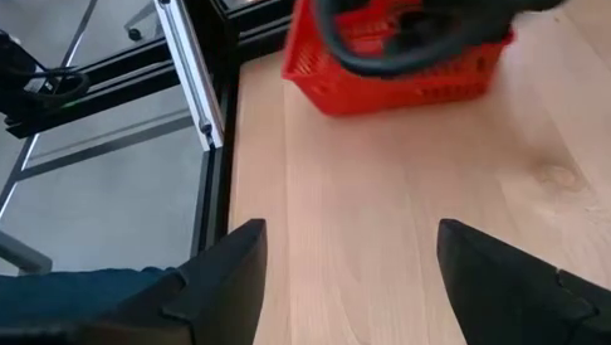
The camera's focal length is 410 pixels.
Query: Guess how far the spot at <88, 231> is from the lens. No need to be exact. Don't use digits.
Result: One thousand six hundred twenty-three millimetres.
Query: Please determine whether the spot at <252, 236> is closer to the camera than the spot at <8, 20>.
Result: Yep.
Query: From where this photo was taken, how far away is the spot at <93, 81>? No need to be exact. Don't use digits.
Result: Four hundred seventy-five millimetres.
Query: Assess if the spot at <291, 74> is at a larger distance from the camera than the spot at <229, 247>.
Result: Yep.
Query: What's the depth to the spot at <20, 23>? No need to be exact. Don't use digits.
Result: Three thousand one hundred thirteen millimetres.
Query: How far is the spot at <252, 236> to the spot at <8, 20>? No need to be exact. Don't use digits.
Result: Four thousand sixty-nine millimetres.
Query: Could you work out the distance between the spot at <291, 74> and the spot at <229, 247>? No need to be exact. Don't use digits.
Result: Two hundred thirty-five millimetres.
